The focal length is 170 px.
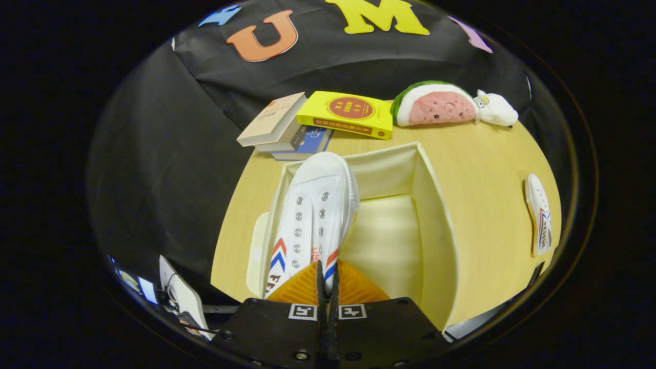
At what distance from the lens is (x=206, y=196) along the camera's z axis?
0.64m

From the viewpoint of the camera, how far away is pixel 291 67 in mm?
493

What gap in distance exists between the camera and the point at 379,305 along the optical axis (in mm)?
63

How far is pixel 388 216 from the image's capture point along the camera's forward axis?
0.29 metres

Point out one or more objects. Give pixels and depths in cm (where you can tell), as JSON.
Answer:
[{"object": "open storage box", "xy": [435, 225], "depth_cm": 16.7}, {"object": "white shoe", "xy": [313, 214]}, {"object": "yellow book", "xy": [348, 114], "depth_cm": 41.7}, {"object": "small white plush toy", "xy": [495, 108]}, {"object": "watermelon plush", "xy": [435, 105], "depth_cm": 32.7}, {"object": "table", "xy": [491, 153]}]

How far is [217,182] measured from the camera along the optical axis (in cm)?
69.4

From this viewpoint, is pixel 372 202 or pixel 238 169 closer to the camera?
pixel 372 202

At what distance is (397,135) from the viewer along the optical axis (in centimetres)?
42.6

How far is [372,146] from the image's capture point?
0.42 m

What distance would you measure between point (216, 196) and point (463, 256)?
97.6 centimetres

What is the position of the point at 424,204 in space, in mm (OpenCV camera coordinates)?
(133, 27, 214)

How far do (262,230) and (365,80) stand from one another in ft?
2.36

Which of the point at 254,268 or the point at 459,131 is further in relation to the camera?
the point at 459,131

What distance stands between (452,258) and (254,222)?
416 mm

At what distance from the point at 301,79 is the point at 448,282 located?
0.82 m

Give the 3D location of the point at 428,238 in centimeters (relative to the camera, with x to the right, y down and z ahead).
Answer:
(13.7, 8.3, 19.7)

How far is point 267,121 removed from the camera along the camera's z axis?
0.44 meters

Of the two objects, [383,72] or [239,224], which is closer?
[239,224]
